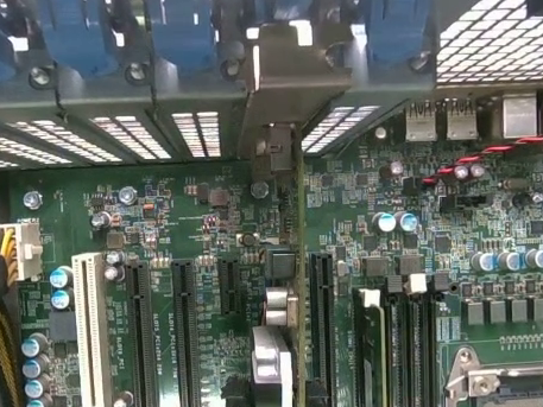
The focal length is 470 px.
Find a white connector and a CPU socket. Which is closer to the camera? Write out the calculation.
White connector: pixel (89, 343), depth ≈ 19.8 cm
CPU socket: pixel (523, 401), depth ≈ 21.9 cm
Depths: 19.8 < 21.9
Closer to the camera: white connector
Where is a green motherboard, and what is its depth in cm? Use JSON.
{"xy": [191, 212], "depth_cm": 21.0}
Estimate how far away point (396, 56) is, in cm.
9.7
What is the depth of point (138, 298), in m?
0.21
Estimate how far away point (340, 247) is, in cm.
21.4
